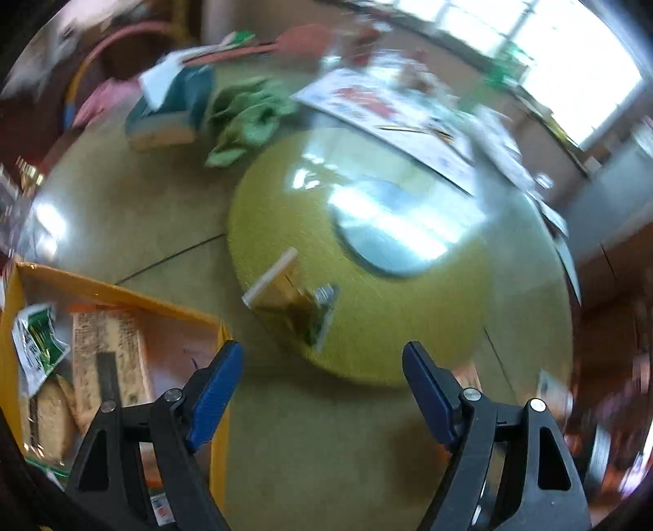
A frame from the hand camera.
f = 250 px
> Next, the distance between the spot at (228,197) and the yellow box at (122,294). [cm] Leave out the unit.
13.9
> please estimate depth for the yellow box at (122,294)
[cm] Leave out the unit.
11.9
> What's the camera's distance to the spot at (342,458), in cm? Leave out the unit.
18.3
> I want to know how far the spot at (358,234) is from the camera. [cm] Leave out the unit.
24.4
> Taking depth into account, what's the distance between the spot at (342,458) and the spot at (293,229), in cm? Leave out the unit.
21.5
